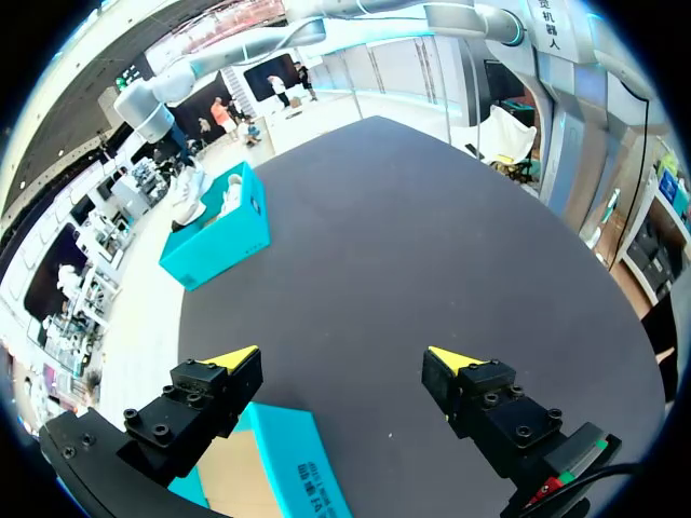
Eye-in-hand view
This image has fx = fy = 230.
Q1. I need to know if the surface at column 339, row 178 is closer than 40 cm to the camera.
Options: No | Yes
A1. No

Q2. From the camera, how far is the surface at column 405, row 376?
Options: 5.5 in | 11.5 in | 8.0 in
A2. 11.5 in

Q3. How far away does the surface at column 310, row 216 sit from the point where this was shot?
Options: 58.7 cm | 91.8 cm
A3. 58.7 cm

